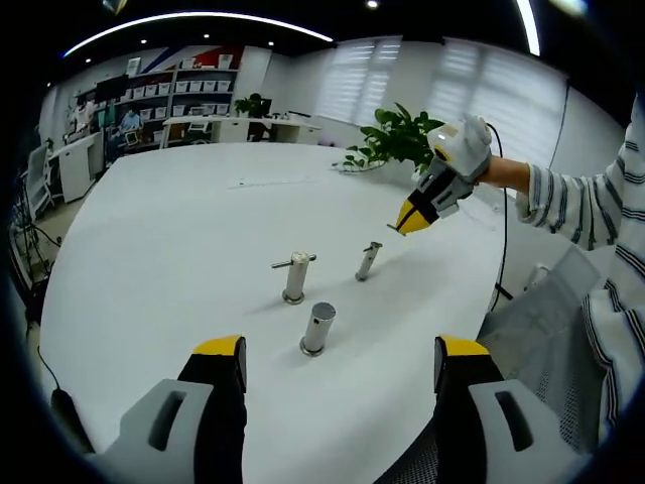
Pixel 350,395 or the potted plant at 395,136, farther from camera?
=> the potted plant at 395,136
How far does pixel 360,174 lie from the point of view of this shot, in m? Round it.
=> roughly 0.84 m
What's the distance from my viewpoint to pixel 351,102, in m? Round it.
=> roughly 2.96 m
